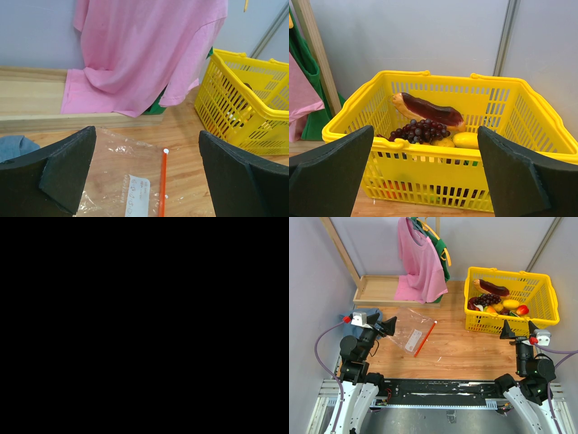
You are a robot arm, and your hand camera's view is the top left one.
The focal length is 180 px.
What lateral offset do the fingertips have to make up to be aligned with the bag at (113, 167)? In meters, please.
left 0.090 meters
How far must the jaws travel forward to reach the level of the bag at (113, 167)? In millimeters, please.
96 millimeters
